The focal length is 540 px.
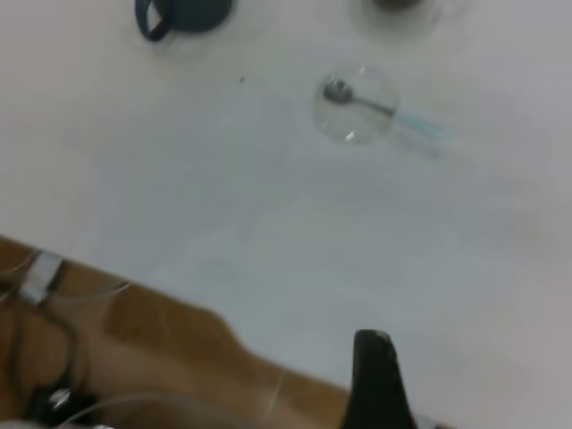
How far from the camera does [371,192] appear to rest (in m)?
0.536

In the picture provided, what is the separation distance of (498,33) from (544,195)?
7.31 inches

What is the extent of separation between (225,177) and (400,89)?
0.204 meters

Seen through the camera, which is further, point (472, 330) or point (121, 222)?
point (121, 222)

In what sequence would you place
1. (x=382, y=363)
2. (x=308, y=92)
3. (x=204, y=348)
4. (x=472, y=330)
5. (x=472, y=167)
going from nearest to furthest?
1. (x=382, y=363)
2. (x=472, y=330)
3. (x=472, y=167)
4. (x=308, y=92)
5. (x=204, y=348)

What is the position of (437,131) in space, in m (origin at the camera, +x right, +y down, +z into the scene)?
(0.157, -0.089, 0.551)

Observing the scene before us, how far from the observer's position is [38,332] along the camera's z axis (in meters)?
1.316

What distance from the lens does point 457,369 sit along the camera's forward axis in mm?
475

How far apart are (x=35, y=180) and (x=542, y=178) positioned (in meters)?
0.508

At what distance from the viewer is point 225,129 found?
57.2 cm

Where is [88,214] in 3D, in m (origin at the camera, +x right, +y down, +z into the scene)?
(-0.195, -0.005, 0.553)

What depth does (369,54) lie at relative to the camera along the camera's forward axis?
23.11 inches

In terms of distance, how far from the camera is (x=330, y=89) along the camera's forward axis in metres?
0.576

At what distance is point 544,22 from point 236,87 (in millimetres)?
334

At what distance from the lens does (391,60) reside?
583mm

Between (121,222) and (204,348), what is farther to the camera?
(204,348)

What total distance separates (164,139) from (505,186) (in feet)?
1.136

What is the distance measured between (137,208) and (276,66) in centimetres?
21.4

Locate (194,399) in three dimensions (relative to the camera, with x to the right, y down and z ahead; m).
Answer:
(-0.195, 0.405, 1.224)

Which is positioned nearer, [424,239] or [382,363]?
[382,363]

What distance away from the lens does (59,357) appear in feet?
4.234

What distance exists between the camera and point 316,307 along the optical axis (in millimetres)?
502

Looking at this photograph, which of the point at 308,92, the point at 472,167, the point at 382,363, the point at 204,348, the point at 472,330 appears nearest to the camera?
the point at 382,363
